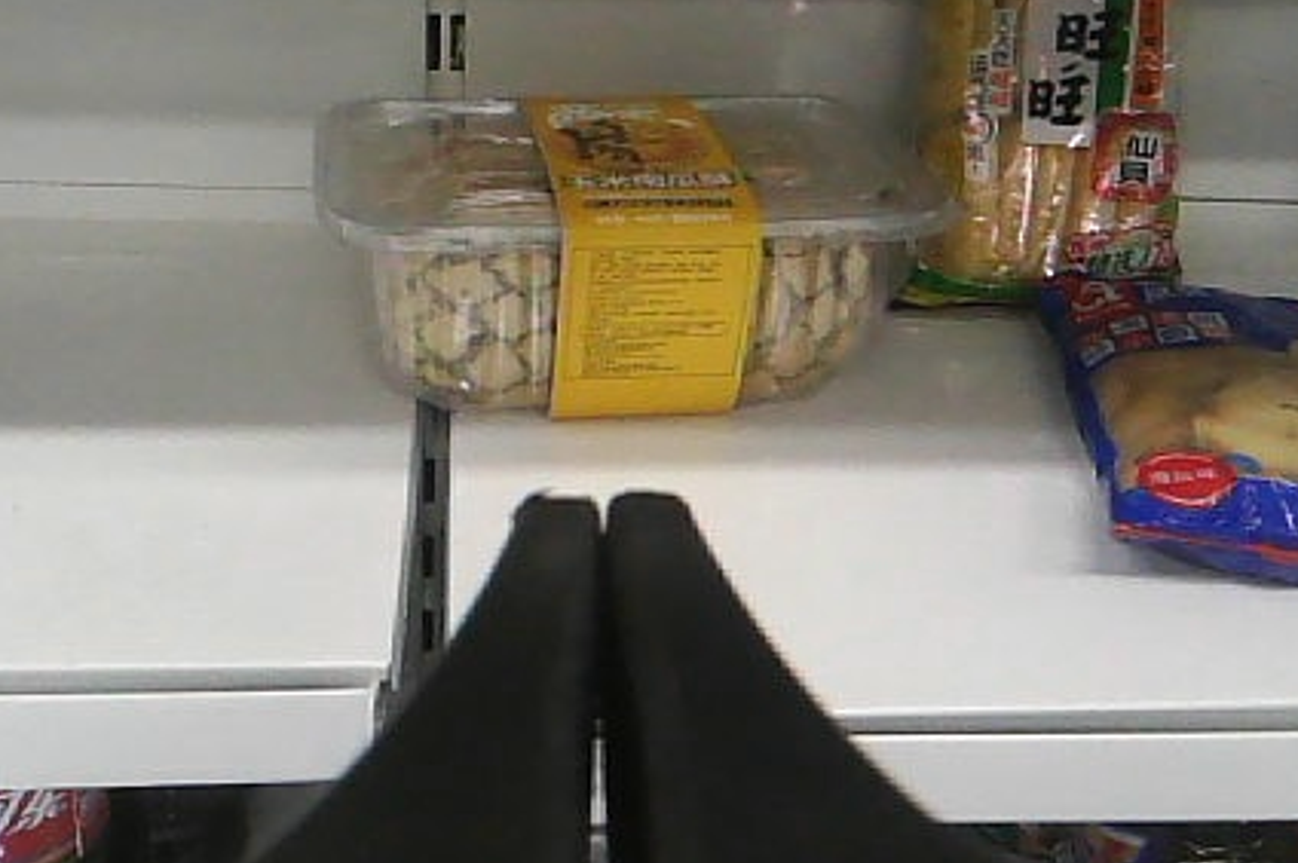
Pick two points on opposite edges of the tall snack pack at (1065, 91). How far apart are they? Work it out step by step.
Real size ~ 10.5 cm
Opposite edges: (926, 81), (1170, 99)
Size in the image = sqrt((1170 - 926)**2 + (99 - 81)**2) = 245 px
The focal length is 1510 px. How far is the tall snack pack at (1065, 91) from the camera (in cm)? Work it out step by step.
Depth = focal length * real size / size in the image = 1510 * 10.5 / 245 = 64.7 cm
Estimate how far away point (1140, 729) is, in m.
0.438
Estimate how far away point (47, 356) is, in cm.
61.2
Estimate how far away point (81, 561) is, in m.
0.482
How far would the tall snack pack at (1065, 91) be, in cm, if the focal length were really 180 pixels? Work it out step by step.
Depth = focal length * real size / size in the image = 180 * 10.5 / 245 = 7.7 cm
